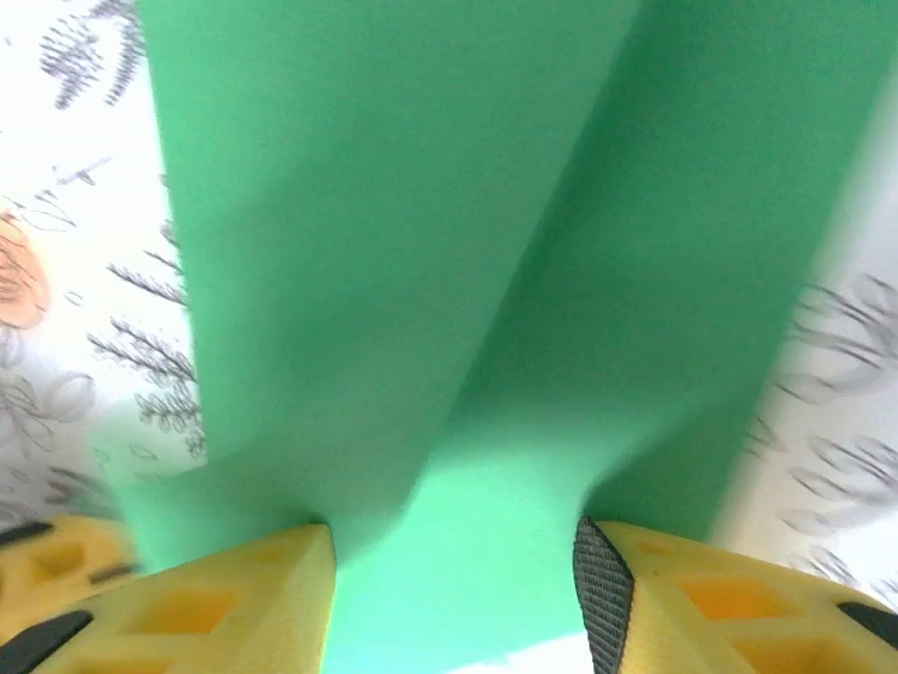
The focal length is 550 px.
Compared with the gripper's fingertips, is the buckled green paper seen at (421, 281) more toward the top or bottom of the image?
top
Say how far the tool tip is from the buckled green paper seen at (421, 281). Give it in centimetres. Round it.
5 centimetres
